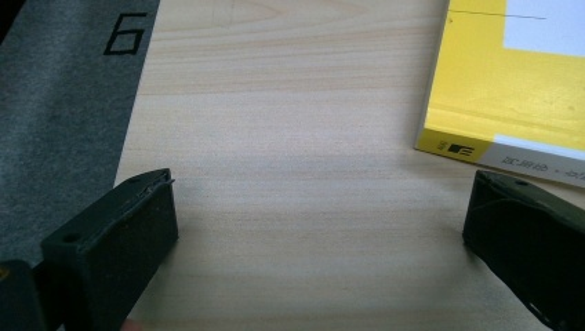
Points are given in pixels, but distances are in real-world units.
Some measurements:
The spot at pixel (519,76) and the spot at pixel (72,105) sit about 122.6 cm from each other.
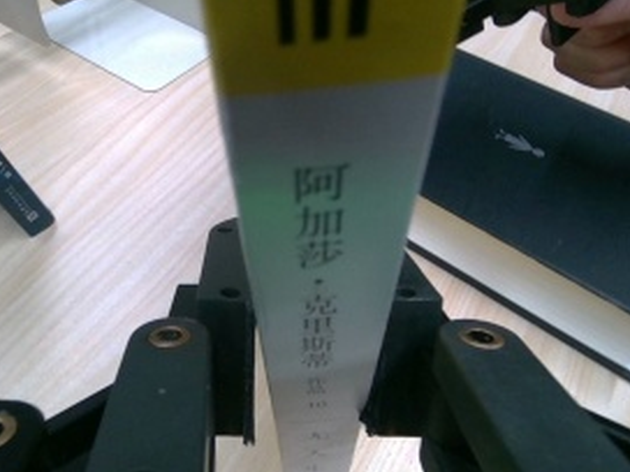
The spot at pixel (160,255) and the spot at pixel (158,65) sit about 17.0 cm from each other.
